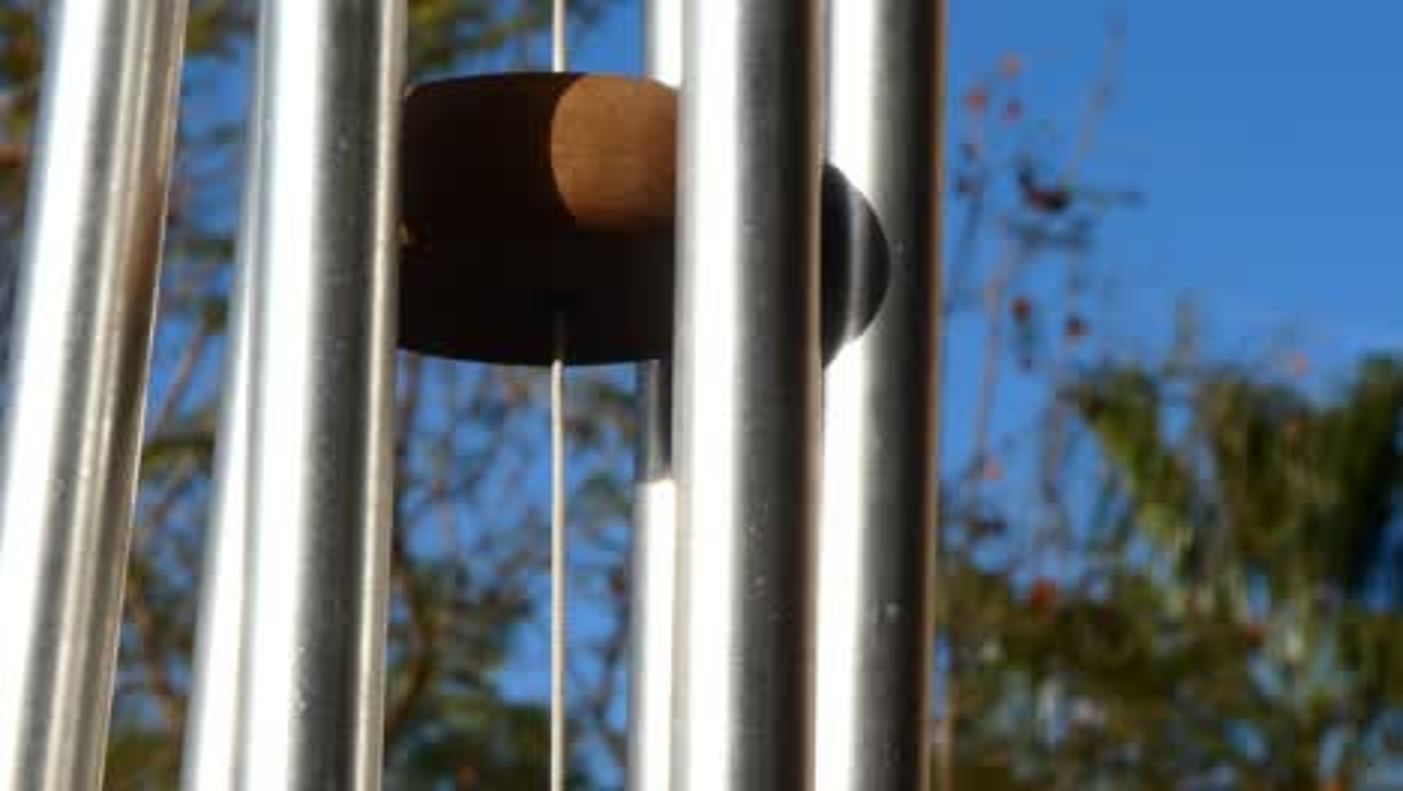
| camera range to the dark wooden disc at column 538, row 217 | 65.1 cm |
